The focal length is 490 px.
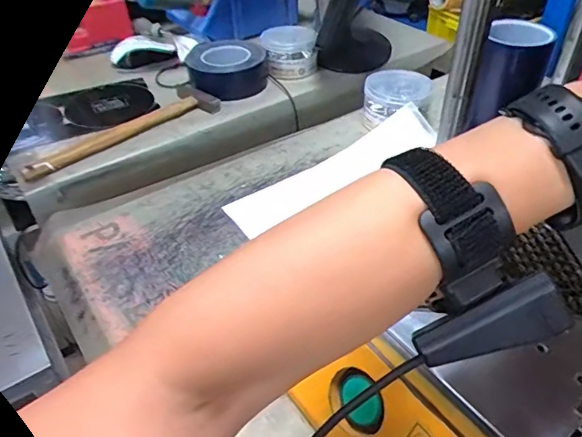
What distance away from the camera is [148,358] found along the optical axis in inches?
7.98

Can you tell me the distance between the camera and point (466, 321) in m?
0.226

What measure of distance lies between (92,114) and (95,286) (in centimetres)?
37.1

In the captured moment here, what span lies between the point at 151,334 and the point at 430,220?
12.7cm

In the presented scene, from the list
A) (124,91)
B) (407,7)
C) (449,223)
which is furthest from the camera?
(407,7)

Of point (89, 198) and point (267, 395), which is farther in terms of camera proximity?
point (89, 198)

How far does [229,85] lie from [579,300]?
2.036 ft

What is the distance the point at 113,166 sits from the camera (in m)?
0.671

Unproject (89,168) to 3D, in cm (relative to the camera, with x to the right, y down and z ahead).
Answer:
(-26.9, -6.7, 65.6)

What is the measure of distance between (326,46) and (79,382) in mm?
718

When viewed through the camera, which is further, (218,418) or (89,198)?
(89,198)

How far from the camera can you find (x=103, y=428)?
0.192 meters

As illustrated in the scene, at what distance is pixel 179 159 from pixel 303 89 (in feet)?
0.933

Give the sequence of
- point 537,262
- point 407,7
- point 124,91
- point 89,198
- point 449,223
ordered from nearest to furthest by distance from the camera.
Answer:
1. point 449,223
2. point 537,262
3. point 89,198
4. point 124,91
5. point 407,7

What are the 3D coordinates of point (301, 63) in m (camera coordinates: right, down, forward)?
(0.019, -0.279, 0.881)

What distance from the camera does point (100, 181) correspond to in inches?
25.65

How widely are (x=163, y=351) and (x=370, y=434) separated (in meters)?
0.207

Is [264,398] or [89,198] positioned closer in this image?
[264,398]

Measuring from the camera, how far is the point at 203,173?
0.661 meters

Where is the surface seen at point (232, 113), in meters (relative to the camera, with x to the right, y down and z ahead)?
(-0.093, -0.168, 0.784)

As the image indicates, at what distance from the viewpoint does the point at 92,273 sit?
0.524 meters

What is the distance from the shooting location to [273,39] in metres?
0.883

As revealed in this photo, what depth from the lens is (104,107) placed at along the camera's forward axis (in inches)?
30.54
